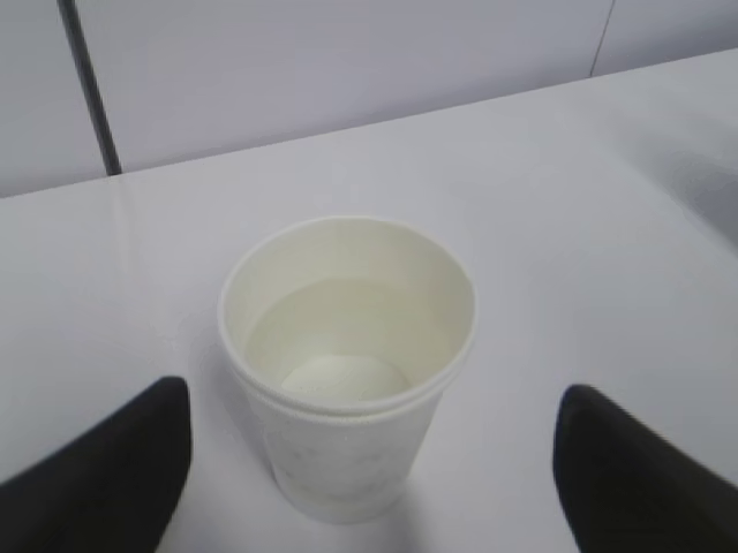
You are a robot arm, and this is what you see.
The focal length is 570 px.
**Question:** Tell me the distance from the viewpoint to the cup at [347, 380]. I need it in cm. Digits only.
**Answer:** 23.3

**Question:** Let me know whether the spot at [362, 295] is farther from the camera than 10 cm.
**Answer:** yes

**Question:** How far apart are the cup at [347, 380] and the spot at [273, 57] in real space, point to point? I need it in cm. Digits only.
**Answer:** 22.0

